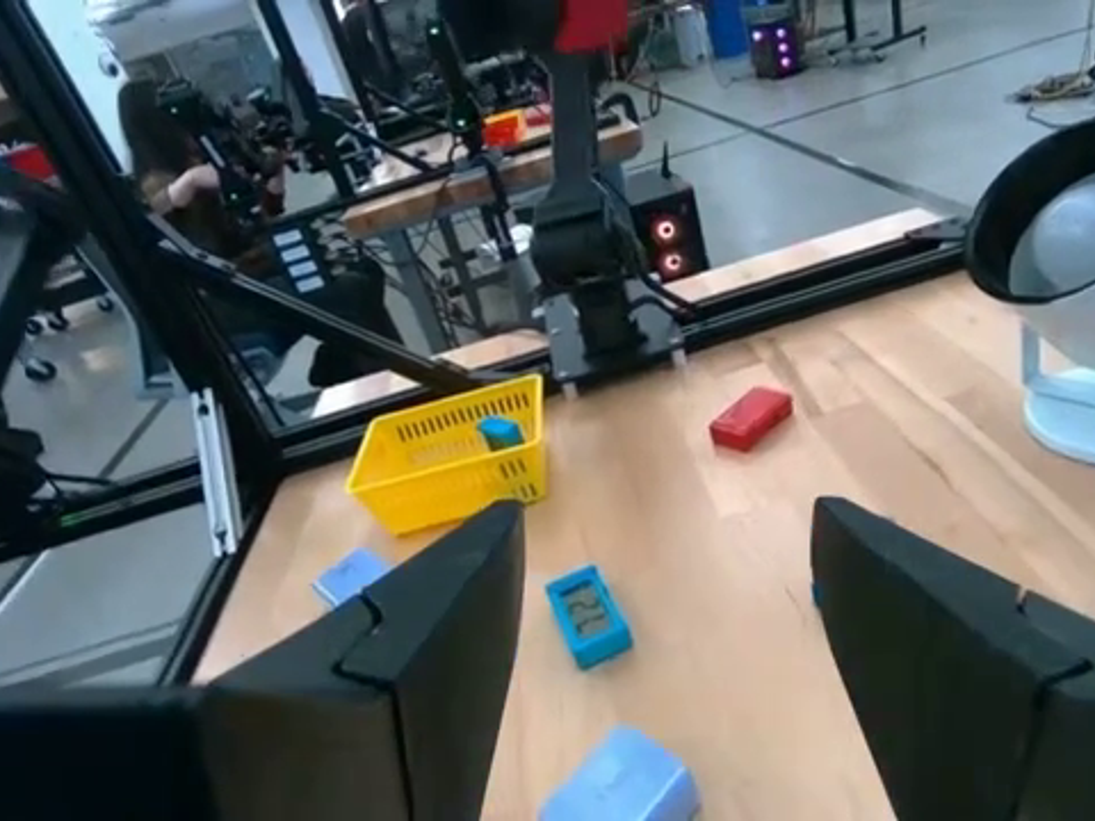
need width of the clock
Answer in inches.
Around 1.4 inches.
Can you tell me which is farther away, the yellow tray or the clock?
The yellow tray.
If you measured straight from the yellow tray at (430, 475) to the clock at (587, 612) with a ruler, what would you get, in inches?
Around 6.8 inches.
